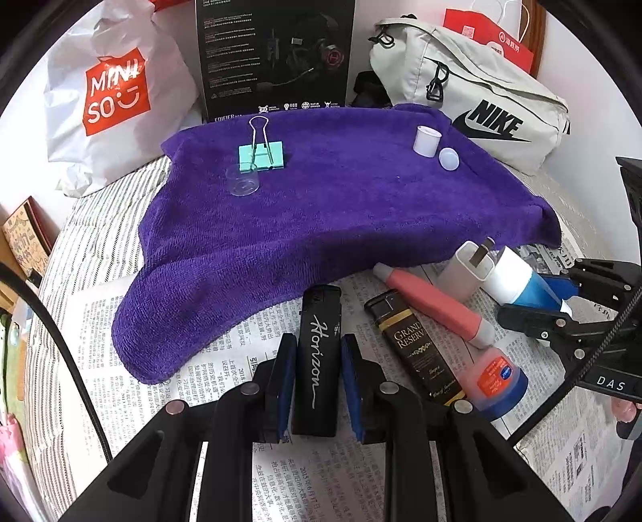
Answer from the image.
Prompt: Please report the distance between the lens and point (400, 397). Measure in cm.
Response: 7.0 cm

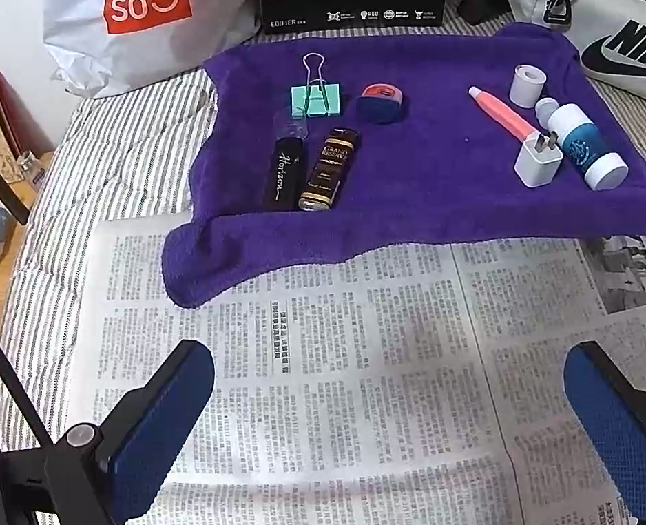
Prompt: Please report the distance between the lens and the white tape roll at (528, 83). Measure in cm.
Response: 31.5 cm

